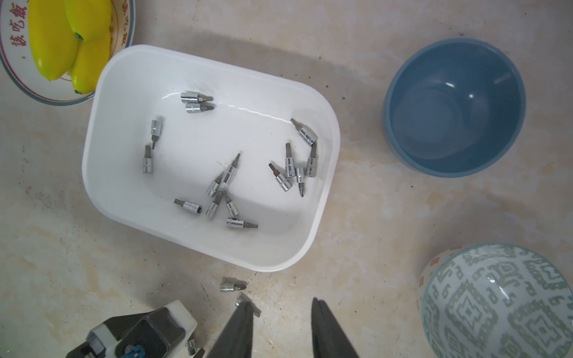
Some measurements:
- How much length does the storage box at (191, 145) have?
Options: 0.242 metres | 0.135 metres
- 0.242 metres
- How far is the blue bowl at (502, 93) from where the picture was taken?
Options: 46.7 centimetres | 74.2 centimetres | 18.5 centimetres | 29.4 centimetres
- 18.5 centimetres
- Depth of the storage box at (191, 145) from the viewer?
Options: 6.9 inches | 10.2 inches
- 10.2 inches
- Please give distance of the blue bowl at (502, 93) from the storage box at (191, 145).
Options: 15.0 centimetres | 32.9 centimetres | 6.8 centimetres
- 32.9 centimetres
